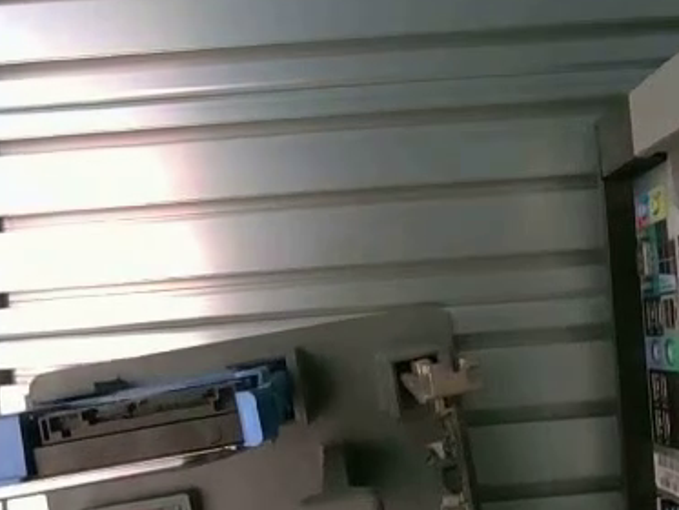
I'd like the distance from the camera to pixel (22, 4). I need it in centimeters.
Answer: 39.4 cm
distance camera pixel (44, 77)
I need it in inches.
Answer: 15.3 in
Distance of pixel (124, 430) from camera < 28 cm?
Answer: yes
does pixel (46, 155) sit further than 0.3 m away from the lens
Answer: yes
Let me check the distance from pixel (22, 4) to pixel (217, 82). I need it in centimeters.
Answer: 11.2 cm
